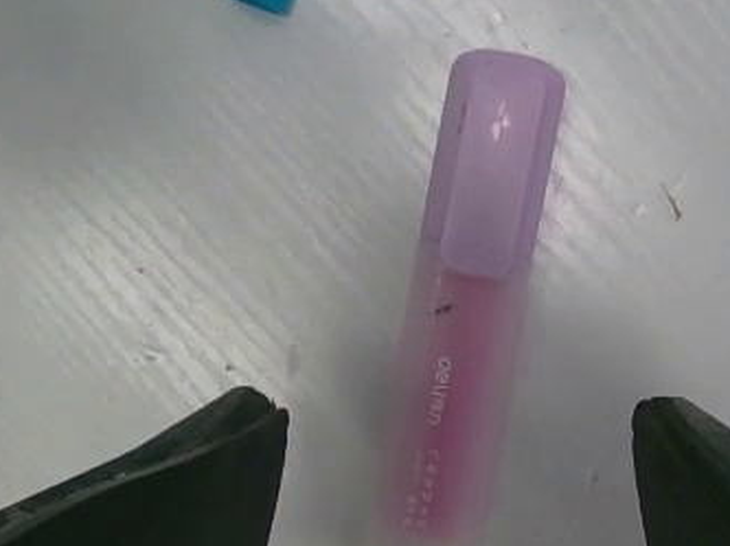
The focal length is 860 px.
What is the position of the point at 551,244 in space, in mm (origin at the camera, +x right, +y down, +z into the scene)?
(40, -6, 182)

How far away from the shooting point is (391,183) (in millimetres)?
185

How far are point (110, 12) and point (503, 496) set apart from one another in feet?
0.436

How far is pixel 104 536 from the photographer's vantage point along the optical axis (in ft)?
0.278

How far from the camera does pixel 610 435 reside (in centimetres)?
18.1

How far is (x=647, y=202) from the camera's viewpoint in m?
0.179

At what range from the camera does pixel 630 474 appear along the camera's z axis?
0.181 metres

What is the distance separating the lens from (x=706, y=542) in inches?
3.89

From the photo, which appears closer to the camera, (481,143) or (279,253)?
(481,143)

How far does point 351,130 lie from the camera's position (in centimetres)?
18.5

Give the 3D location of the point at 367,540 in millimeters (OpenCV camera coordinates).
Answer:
(1, 59, 188)

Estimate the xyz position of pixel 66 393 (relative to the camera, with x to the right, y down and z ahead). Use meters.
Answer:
(-0.064, 0.026, 0.194)

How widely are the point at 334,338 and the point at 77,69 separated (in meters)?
0.079

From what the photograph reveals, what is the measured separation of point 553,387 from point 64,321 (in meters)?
0.106

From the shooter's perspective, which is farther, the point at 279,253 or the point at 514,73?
the point at 279,253

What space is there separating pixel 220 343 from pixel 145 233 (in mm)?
28

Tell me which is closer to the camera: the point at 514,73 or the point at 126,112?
the point at 514,73

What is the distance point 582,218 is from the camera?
7.10 inches

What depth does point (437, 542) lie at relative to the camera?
18.0cm

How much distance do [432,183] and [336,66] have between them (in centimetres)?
3.3

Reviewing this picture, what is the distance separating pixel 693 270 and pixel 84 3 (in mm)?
141
